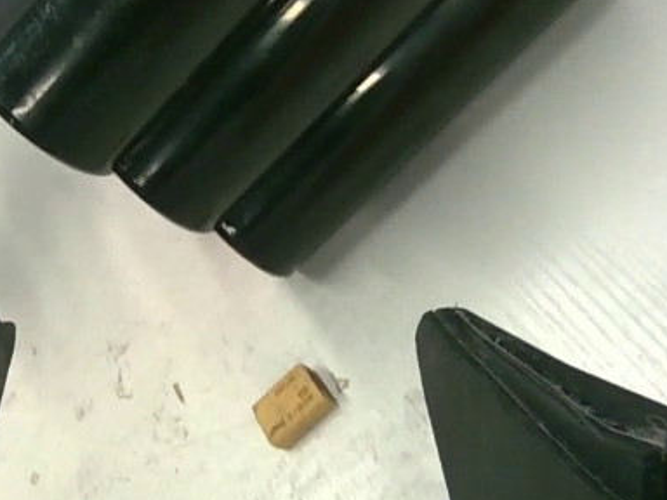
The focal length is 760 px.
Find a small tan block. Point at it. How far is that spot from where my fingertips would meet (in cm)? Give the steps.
Where the fingertips would meet: at (210, 320), depth ≈ 14.9 cm
Small tan block: at (289, 410), depth ≈ 32.7 cm
Ahead = object depth - fingertip depth = 32.7 - 14.9 = 17.8 cm
Right of the fingertips ≈ 3.1 cm
Down from the fingertips ≈ 6.1 cm
Distance = √(ahead² + right² + down²) = √(17.8² + 3.1² + 6.1²) = 19.1 cm
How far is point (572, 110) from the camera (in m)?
0.310
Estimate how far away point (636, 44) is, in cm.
30.3
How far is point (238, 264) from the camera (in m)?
0.391
